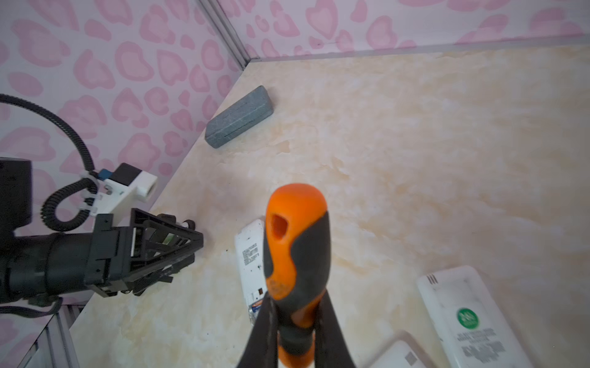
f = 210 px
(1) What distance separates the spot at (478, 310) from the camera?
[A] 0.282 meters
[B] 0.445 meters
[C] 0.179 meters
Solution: C
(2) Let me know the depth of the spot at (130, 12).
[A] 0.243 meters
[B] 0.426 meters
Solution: B
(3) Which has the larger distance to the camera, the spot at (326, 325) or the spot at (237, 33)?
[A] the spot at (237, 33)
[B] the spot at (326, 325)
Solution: A
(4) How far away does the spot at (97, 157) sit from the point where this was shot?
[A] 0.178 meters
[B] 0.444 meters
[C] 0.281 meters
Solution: B
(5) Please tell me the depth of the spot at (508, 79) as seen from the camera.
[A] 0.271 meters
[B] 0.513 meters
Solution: A
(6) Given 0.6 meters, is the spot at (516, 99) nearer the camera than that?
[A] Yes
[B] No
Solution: A
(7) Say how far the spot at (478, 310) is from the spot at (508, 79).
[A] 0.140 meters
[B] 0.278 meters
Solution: B
